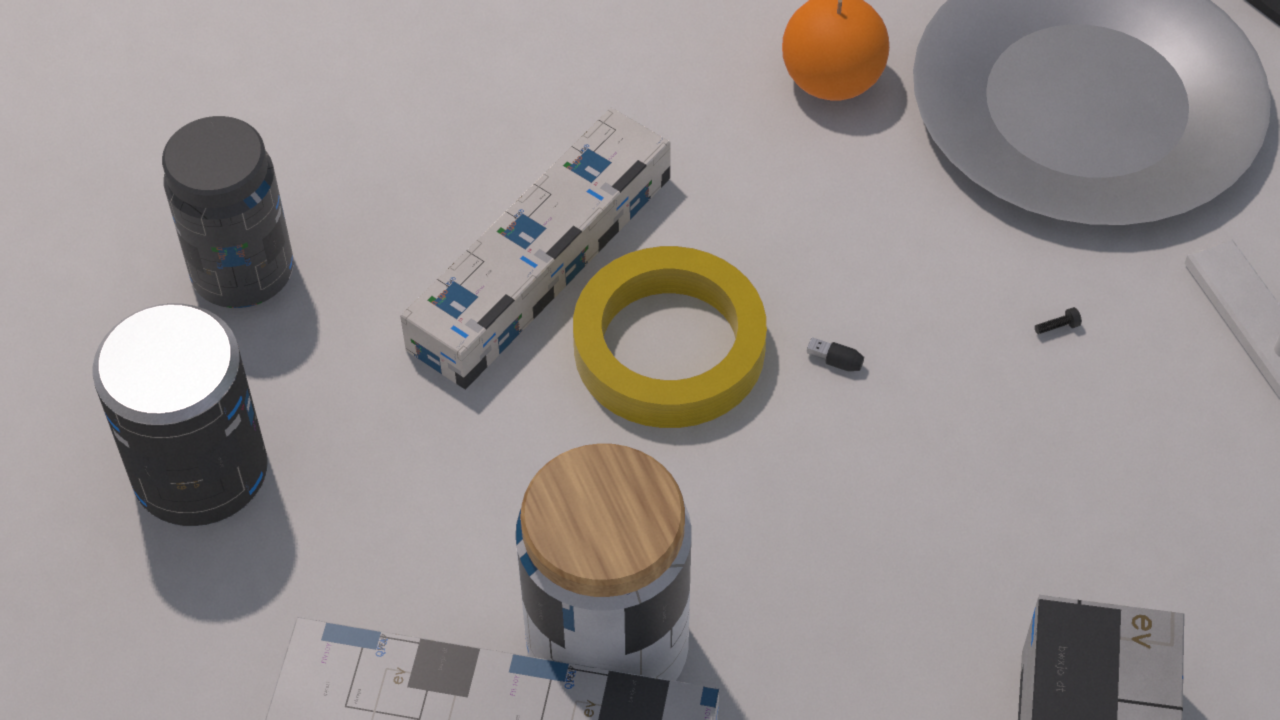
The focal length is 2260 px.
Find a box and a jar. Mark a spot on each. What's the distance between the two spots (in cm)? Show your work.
Box: at (536, 248), depth ≈ 127.3 cm
Jar: at (227, 211), depth ≈ 121.9 cm
Difference across the image ≈ 16.5 cm
Depth difference = 127.3 − 121.9 = 5.4 cm
Straight-line distance = √(difference across the image² + depth difference²) = √(16.5² + 5.4²) = 17.4 cm
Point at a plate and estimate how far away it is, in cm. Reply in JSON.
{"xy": [1093, 103], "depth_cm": 137.3}
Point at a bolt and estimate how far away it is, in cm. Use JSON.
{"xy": [1060, 321], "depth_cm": 127.7}
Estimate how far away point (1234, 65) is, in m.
1.38
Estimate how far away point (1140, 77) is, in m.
1.38
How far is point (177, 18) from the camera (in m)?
1.42
